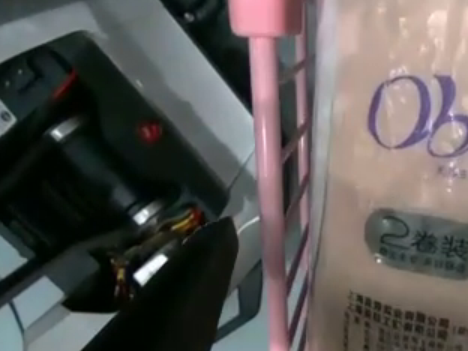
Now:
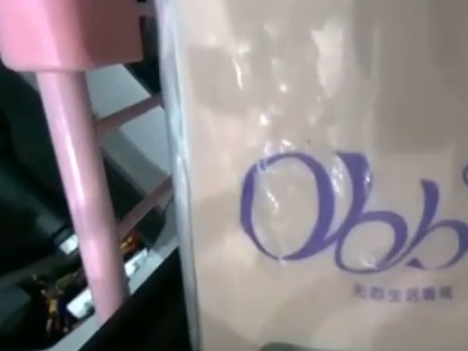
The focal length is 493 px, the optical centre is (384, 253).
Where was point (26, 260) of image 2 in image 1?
[102, 229]
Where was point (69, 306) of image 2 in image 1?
[136, 275]
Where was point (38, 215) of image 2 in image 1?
[114, 188]
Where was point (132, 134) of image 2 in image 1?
[205, 117]
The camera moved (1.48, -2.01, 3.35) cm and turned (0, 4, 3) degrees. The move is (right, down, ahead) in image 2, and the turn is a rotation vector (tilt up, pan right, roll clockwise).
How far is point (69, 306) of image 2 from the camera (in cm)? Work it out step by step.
Match in image 1: (136, 275)
Lens distortion: small
Without the rotation = (136, 275) rotated by (0, -4, -3) degrees = (93, 290)
Disparity in x = 93 - 69 = 24 px
Pixels from centre = 93 - 384 = -291 px
Depth = (focal length * move right - pixels from centre * move ahead) / disparity = (493 * 1.48 - (-291) * 3.35) / 24 = (729.64 - (-974.85)) / 24 = 1704.49 / 24 = 71.0 cm
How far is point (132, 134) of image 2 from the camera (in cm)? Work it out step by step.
Match in image 1: (205, 117)
Lens distortion: small
Without the rotation = (205, 117) rotated by (0, -4, -3) degrees = (158, 124)
Disparity in x = 158 - 132 = 26 px
Pixels from centre = 158 - 384 = -226 px
Depth = (focal length * move right - pixels from centre * move ahead) / disparity = (493 * 1.48 - (-226) * 3.35) / 26 = (729.64 - (-757.1)) / 26 = 1486.74 / 26 = 57.2 cm
